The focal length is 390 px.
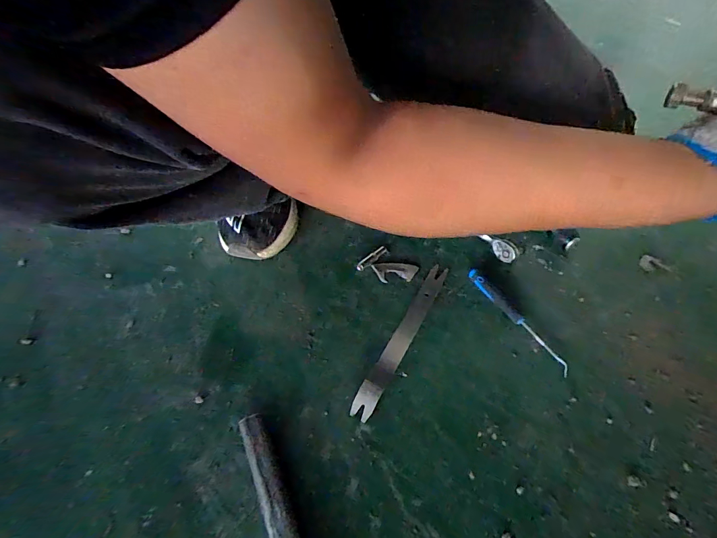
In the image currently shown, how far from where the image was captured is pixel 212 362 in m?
0.414

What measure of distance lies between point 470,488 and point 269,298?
0.961 ft

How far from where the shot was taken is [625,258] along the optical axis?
549 millimetres

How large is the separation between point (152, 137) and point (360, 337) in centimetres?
30.8

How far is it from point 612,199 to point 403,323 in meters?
0.263

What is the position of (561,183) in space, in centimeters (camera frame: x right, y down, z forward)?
(13.4, -5.6, 25.6)

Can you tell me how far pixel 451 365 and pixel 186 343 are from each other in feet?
0.961

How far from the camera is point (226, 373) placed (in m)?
0.407

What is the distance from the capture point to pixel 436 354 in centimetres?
43.9

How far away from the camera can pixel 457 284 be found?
1.657 ft

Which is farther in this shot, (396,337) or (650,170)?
(396,337)

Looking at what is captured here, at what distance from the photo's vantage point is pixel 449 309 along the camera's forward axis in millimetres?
480

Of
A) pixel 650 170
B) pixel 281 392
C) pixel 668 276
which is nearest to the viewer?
pixel 650 170

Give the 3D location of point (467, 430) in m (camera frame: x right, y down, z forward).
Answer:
(0.108, 0.160, 0.384)

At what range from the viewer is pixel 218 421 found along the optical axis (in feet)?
1.225

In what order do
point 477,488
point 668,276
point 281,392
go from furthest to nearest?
1. point 668,276
2. point 281,392
3. point 477,488

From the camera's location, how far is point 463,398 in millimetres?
407

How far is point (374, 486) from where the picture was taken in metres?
0.344

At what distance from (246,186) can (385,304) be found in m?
0.213

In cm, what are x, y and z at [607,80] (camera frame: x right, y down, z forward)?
(25.9, -19.7, 40.5)

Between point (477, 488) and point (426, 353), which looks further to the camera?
point (426, 353)

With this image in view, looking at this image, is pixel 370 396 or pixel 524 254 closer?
pixel 370 396

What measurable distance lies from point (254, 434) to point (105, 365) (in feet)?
0.580
